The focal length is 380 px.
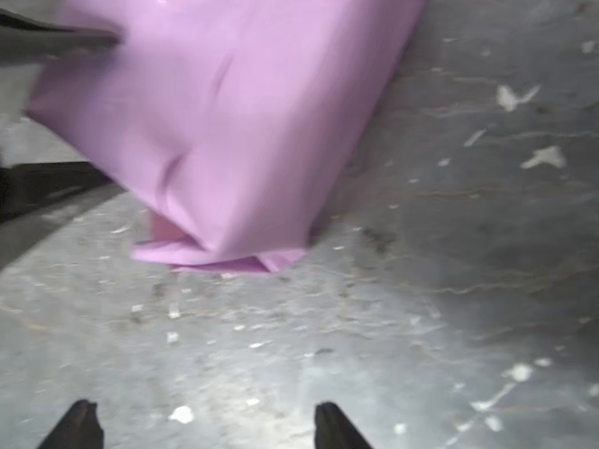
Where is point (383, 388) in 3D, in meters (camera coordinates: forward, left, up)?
(0.178, -0.032, -0.064)

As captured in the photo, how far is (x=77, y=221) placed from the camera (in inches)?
9.58

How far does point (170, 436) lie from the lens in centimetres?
21.0

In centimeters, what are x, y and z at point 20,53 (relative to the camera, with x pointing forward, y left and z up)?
(11.5, 9.9, 5.7)

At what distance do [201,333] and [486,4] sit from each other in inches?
7.50

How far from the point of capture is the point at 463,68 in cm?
17.3

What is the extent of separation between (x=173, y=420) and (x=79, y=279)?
108 mm

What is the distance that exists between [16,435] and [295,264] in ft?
0.820

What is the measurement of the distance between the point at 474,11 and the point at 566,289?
104 millimetres

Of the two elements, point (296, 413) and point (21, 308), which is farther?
point (21, 308)

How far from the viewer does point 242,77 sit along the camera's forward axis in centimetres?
11.9

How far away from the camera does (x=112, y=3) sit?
142 millimetres

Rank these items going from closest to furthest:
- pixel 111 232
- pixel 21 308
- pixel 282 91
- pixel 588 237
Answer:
pixel 282 91, pixel 588 237, pixel 111 232, pixel 21 308

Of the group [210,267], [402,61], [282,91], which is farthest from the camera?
[210,267]

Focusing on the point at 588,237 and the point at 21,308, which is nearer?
the point at 588,237

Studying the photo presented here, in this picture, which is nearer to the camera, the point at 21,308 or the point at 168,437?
the point at 168,437

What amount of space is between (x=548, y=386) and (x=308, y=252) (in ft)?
0.307

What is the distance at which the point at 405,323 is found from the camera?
0.176 meters

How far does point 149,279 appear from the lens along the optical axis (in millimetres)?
220

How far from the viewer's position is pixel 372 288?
0.592 ft

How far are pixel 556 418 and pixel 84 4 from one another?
234 mm

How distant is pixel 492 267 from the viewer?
16.8 centimetres

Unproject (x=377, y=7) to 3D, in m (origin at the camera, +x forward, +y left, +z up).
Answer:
(0.121, -0.022, 0.061)
